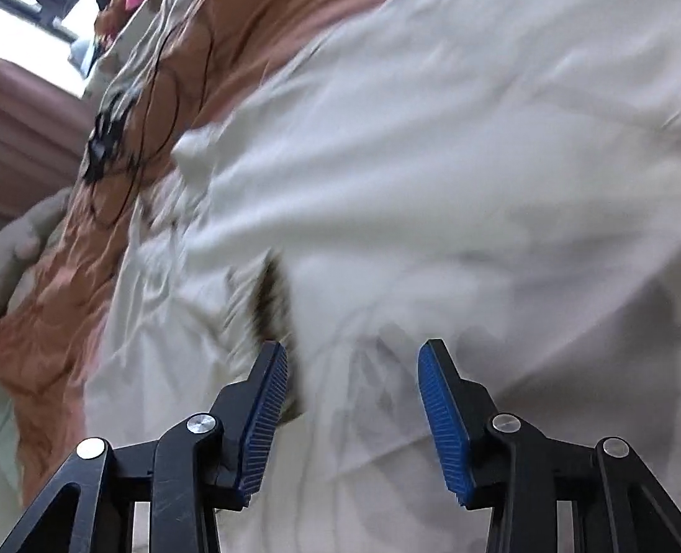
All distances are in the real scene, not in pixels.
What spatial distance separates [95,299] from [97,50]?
147.4cm

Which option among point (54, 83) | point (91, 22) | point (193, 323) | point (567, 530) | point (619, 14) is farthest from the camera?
point (91, 22)

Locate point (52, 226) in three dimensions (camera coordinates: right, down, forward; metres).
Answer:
(-0.939, -0.145, 0.979)

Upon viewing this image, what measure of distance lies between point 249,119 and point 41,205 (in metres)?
1.154

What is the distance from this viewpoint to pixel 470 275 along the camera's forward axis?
0.157 m

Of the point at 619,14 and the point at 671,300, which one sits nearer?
the point at 671,300

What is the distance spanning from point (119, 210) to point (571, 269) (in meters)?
0.657

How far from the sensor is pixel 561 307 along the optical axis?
12.4 cm

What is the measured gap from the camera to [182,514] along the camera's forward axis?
0.054 m

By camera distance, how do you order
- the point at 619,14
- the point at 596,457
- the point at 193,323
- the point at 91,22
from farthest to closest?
the point at 91,22 > the point at 193,323 > the point at 619,14 > the point at 596,457

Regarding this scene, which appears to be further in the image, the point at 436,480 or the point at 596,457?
the point at 436,480

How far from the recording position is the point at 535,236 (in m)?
0.140

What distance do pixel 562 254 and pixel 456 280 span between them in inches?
1.89

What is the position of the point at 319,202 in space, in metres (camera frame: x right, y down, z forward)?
(-0.014, -0.047, 0.243)

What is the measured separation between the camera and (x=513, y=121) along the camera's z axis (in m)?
0.159

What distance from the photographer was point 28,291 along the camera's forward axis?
2.591 feet

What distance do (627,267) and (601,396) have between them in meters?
0.047

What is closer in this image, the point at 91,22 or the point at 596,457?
the point at 596,457

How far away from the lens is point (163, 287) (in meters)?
0.381

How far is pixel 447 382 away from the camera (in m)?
0.097

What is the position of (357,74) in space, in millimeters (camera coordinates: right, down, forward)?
(12, -152, 261)

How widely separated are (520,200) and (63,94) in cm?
158.0

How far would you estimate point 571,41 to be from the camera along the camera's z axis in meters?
0.144
